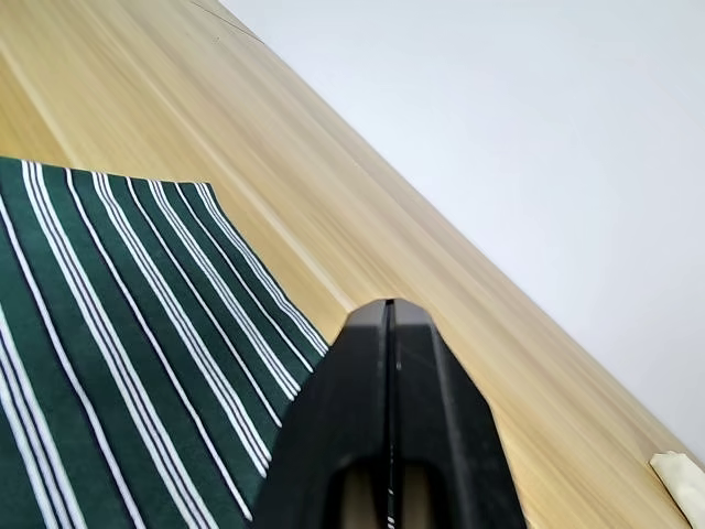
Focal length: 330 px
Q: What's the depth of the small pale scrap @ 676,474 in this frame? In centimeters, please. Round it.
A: Approximately 40 centimeters.
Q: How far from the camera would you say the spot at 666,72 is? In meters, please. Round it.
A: 0.43 meters from the camera.
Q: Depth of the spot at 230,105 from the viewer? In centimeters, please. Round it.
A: It's roughly 41 centimeters from the lens.
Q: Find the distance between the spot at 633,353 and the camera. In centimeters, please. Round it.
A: Maybe 54 centimeters.
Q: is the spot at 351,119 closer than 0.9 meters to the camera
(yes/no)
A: Yes.
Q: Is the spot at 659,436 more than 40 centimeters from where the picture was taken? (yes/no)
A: Yes.
